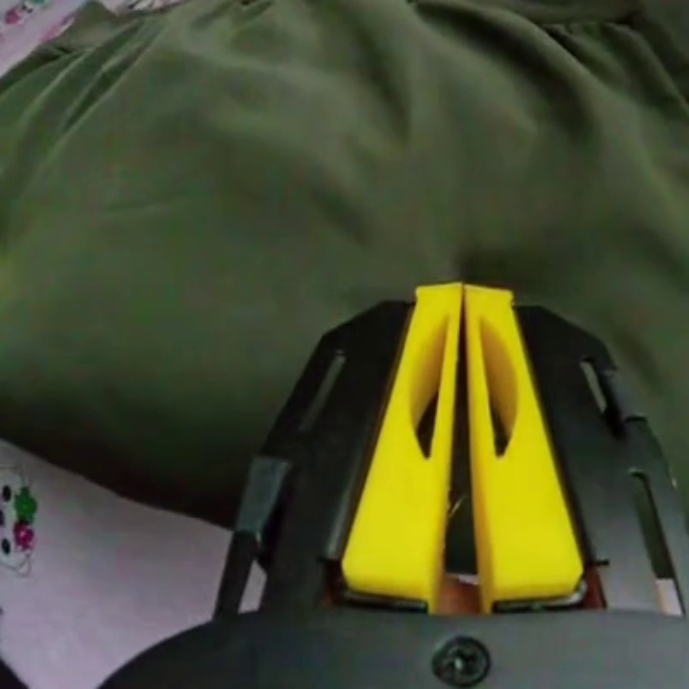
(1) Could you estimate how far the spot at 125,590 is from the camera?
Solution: About 26.4 centimeters.
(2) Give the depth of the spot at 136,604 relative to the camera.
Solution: Maybe 26.0 centimeters.
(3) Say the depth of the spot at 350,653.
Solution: I'd say 4.9 centimeters.
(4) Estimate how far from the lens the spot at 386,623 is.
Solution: About 5.1 centimeters.
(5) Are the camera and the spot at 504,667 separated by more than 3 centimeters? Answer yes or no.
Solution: Yes.
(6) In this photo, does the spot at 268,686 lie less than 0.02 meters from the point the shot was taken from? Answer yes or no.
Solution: No.
